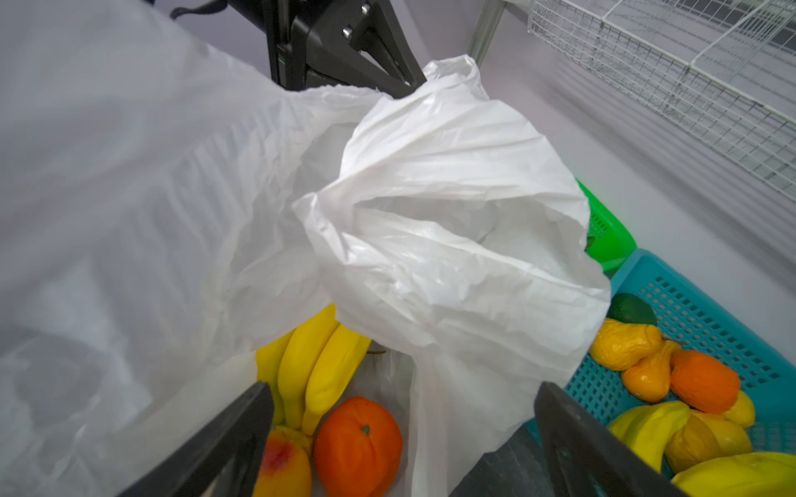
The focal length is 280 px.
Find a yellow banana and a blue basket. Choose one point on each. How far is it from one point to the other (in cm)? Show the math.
Yellow banana: pixel (341, 358), depth ≈ 23.5 cm
Blue basket: pixel (692, 318), depth ≈ 41.5 cm
Difference in the image plane ≈ 48.4 cm
Depth difference = 41.5 - 23.5 = 18.0 cm
Total distance = sqrt(difference in the image plane^2 + depth difference^2) = sqrt(48.4^2 + 18.0^2) = 51.6 cm
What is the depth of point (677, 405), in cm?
32.3
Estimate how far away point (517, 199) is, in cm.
12.5
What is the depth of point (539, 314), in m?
0.109
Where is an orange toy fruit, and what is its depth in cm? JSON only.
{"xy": [360, 440], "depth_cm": 22.2}
